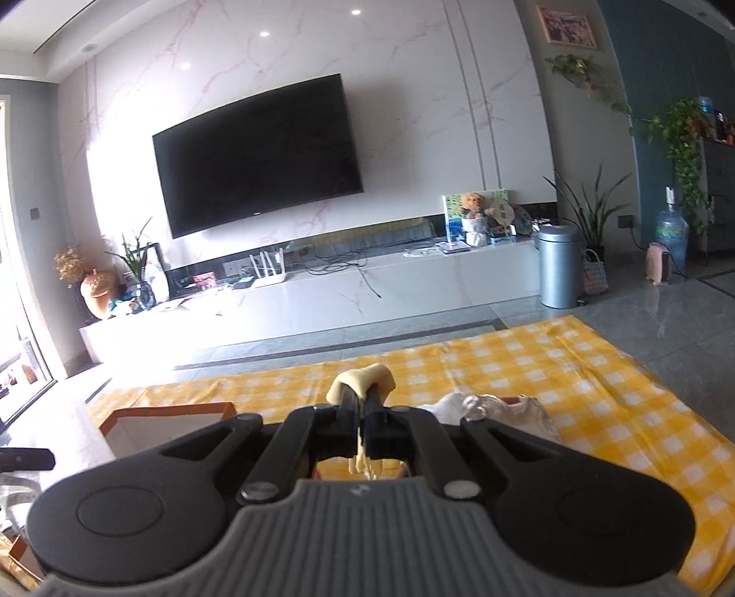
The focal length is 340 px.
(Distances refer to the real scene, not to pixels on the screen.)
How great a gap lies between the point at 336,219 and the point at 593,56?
207.8 centimetres

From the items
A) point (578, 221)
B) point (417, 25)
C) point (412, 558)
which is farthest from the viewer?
point (578, 221)

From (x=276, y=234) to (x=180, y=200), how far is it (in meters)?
0.625

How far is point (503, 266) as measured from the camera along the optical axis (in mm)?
1682

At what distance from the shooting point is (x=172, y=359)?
1841 millimetres

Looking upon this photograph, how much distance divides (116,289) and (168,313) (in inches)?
24.85

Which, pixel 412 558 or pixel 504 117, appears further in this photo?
pixel 504 117

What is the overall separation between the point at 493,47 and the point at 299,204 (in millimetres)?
1487

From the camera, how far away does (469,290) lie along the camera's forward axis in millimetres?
1727

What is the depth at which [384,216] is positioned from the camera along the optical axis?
6.102ft

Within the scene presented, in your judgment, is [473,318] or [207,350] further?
[207,350]

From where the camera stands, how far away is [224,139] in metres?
1.624

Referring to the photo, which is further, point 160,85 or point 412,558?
point 160,85

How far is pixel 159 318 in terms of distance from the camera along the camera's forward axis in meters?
1.846

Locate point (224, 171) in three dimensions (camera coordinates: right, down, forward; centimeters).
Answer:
(-76.1, -76.5, 168.9)

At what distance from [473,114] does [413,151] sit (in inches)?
16.66

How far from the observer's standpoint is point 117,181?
70.39 inches

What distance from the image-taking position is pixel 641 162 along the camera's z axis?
1612 millimetres

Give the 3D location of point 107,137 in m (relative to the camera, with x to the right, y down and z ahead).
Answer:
(-1.766, -1.198, 1.675)

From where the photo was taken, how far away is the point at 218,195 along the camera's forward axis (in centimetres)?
174.0

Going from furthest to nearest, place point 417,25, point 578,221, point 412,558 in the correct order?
1. point 578,221
2. point 417,25
3. point 412,558

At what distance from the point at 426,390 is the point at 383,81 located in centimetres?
174.4

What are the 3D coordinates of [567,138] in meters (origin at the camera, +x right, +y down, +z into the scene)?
(1.254, -1.048, 1.645)
